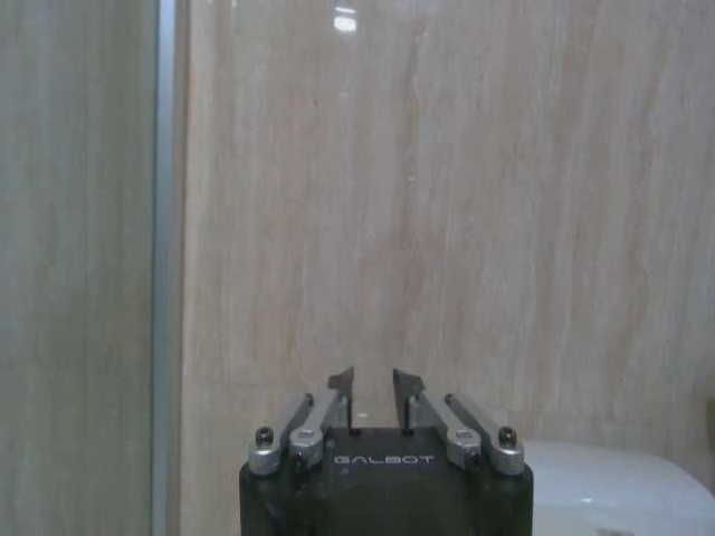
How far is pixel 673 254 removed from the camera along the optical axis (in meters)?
0.63

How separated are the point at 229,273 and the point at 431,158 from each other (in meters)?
0.36

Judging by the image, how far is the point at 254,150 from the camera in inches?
22.80

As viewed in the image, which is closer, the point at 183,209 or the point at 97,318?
the point at 97,318

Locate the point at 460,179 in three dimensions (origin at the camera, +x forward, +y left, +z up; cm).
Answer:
(60.1, -16.5, 11.6)

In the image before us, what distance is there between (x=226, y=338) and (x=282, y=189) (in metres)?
0.20

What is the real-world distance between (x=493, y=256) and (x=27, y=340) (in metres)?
0.63

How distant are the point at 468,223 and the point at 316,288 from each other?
0.868 feet

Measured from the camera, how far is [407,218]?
0.60 metres

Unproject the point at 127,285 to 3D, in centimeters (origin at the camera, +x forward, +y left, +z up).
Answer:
(47.8, 30.8, -1.3)

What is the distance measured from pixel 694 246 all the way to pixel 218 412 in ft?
2.76

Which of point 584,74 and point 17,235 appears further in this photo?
point 584,74

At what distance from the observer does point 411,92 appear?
23.18 inches

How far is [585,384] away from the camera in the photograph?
0.63 m

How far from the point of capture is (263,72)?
57.4cm

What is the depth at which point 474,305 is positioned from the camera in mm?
612

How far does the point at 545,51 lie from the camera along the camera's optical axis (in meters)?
0.60

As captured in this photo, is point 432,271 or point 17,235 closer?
point 17,235

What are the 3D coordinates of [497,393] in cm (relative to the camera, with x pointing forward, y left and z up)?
(61.9, -23.3, -15.5)

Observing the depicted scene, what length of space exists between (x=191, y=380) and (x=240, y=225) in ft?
0.67

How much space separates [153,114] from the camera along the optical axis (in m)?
0.52
